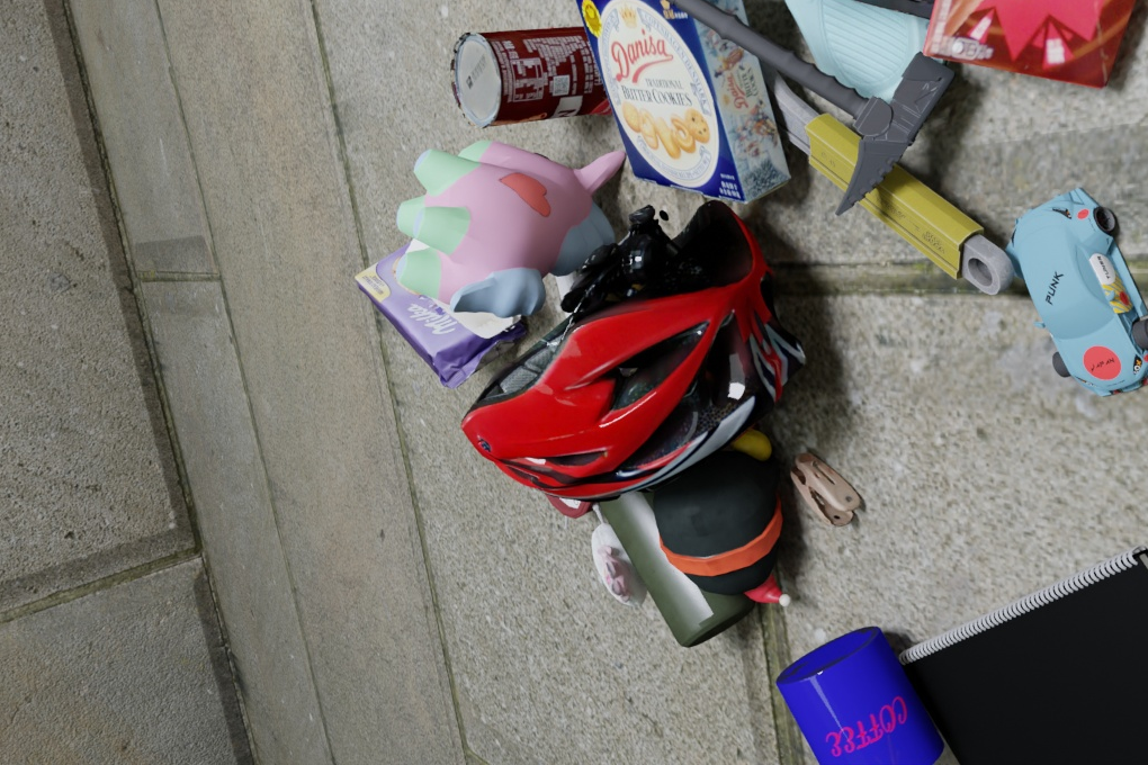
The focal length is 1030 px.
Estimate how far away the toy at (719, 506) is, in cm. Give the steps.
Opposite edges: (756, 429), (756, 602)
True span ≈ 12.9 cm
Span in pixels = 602 - 429 = 173 px
Distance = focal length × true span / span in pixels = 1030 × 12.9 / 173 = 76.8 cm
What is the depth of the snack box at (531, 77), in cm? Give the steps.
Opposite edges: (452, 89), (599, 74)
True span ≈ 11.2 cm
Span in pixels = √((599 - 452)² + (89 - 74)²) = 148 px
Distance = focal length × true span / span in pixels = 1030 × 11.2 / 148 = 77.9 cm
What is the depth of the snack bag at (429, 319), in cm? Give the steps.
Opposite edges: (392, 252), (487, 360)
True span ≈ 14.8 cm
Span in pixels = √((487 - 392)² + (360 - 252)²) = 144 px
Distance = focal length × true span / span in pixels = 1030 × 14.8 / 144 = 105.9 cm
